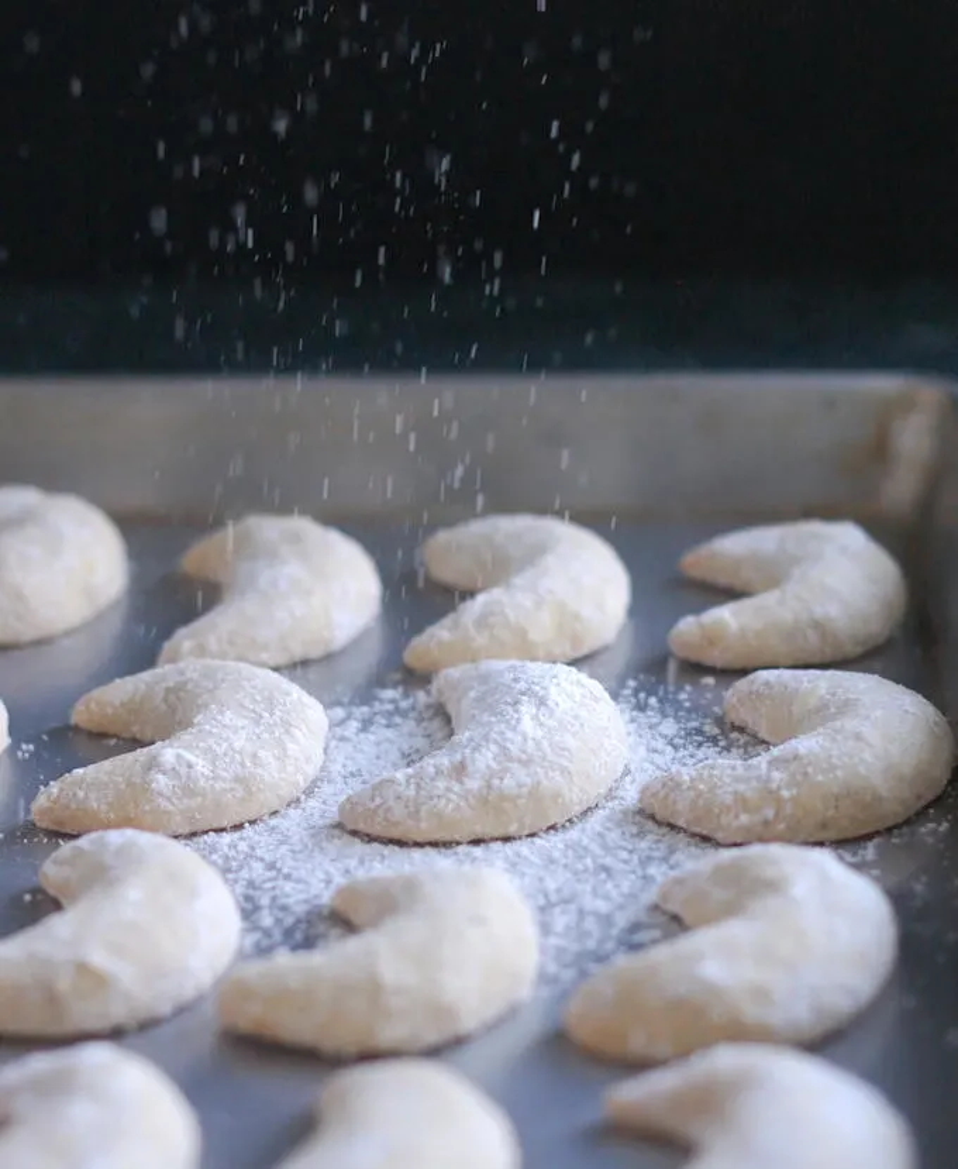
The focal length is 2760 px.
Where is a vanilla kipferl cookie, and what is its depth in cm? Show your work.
Pixel: (745, 958)
Edge pixels: (568, 1031), (889, 901)
Apparent span = √((889 − 568)² + (1031 − 901)²) = 346 px
Actual span ≈ 6.0 cm
Depth = focal length × actual span / apparent span = 2760 × 6.0 / 346 = 47.9 cm
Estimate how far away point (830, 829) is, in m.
0.53
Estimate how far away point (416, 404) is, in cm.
70.7
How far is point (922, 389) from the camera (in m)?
0.69
